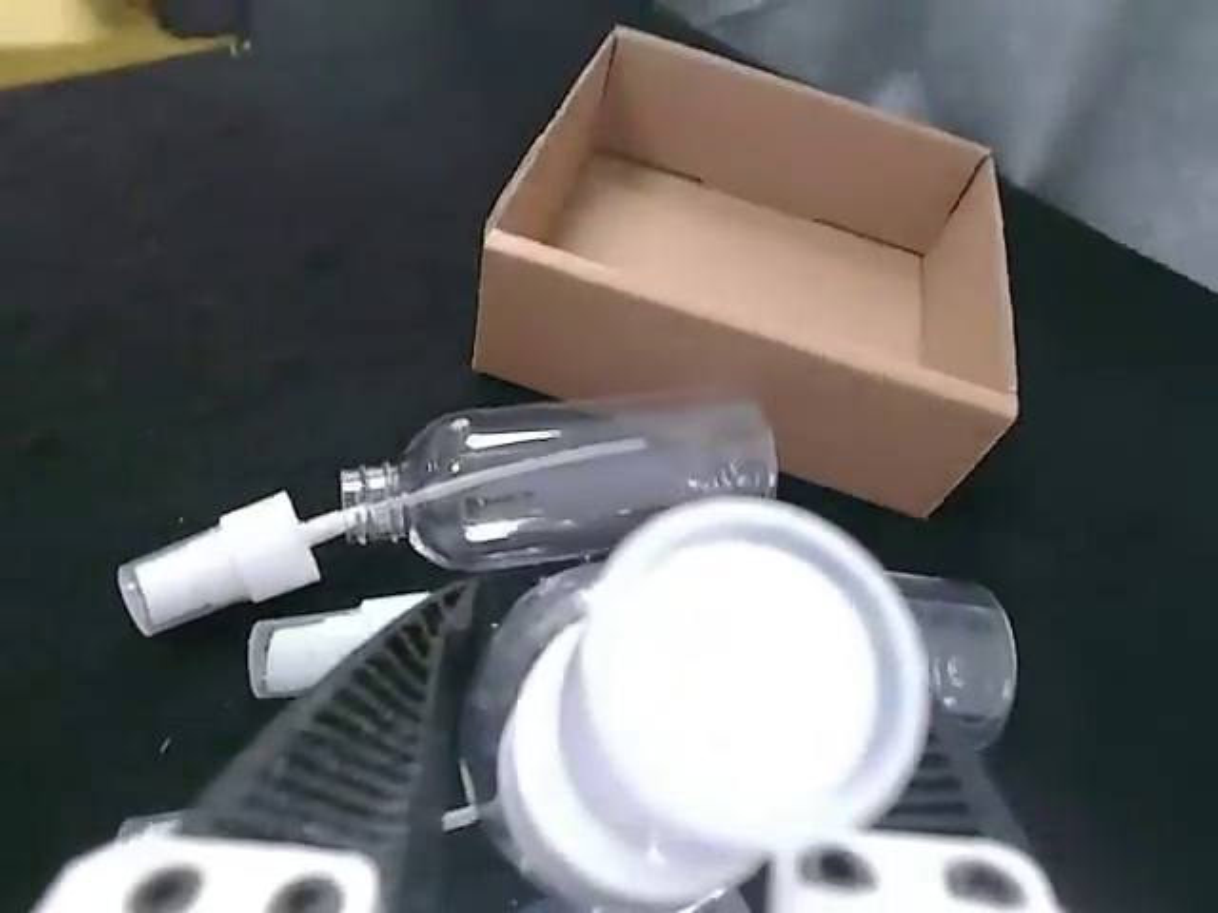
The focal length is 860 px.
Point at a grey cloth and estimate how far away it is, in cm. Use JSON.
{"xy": [1089, 94], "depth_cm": 37.1}
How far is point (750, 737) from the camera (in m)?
0.071
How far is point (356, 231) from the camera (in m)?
0.300
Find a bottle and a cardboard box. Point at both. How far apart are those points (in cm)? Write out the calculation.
Bottle: pixel (514, 485), depth ≈ 21.8 cm
Cardboard box: pixel (712, 219), depth ≈ 33.9 cm
Difference in the image plane ≈ 11.9 cm
Depth difference = 33.9 − 21.8 = 12.1 cm
Distance = √(difference in the image plane² + depth difference²) = √(11.9² + 12.1²) = 17.0 cm
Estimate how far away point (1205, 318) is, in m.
0.356
